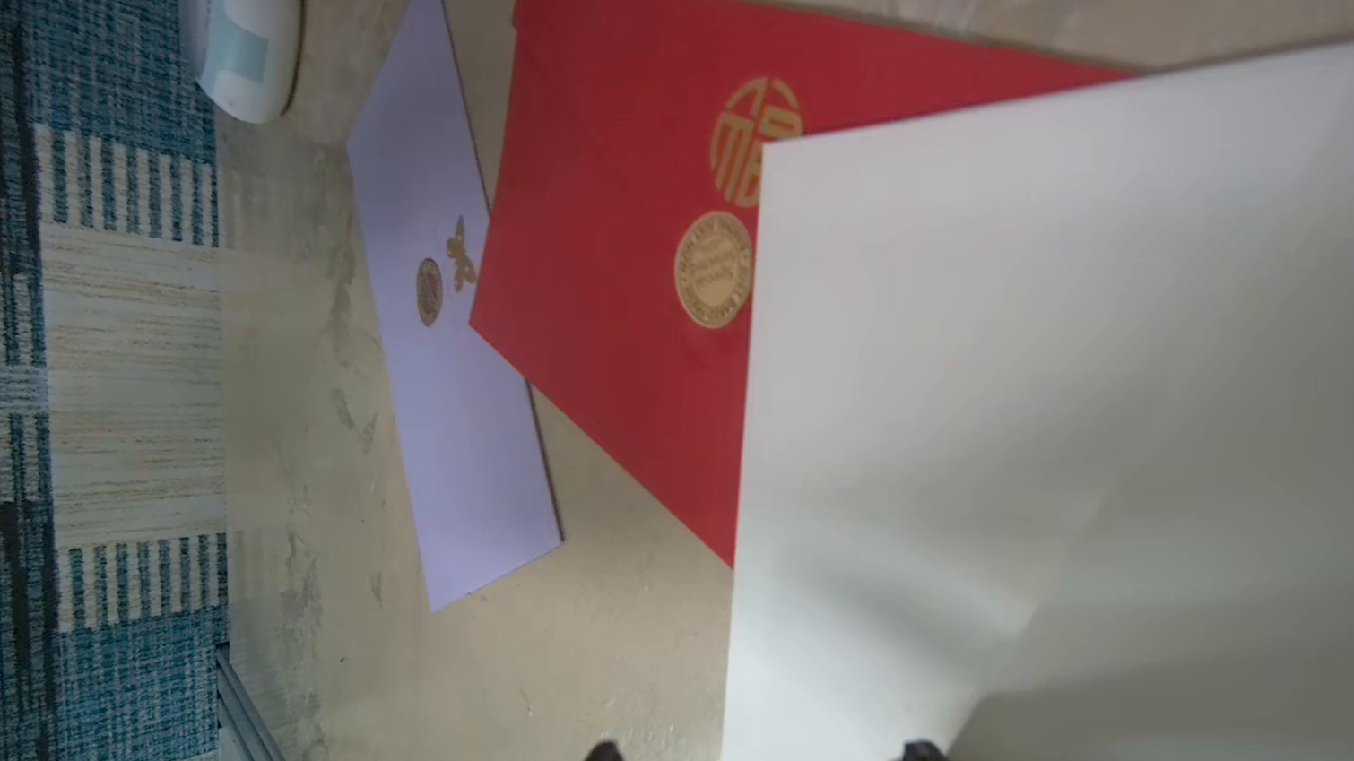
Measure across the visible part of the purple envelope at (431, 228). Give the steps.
Physical span ≈ 22.1 cm
Opposite edges: (396, 34), (496, 578)
Span in pixels = √((496 − 396)² + (578 − 34)²) = 553 px
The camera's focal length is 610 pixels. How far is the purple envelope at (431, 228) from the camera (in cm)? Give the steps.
Distance from the camera = focal length × physical span ÷ span in pixels = 610 × 22.1 ÷ 553 = 24.4 cm
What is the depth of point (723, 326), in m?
0.144
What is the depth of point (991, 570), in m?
0.105
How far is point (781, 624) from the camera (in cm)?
13.6
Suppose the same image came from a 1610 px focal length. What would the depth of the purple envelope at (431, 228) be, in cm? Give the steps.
Distance from the camera = focal length × physical span ÷ span in pixels = 1610 × 22.1 ÷ 553 = 64.3 cm
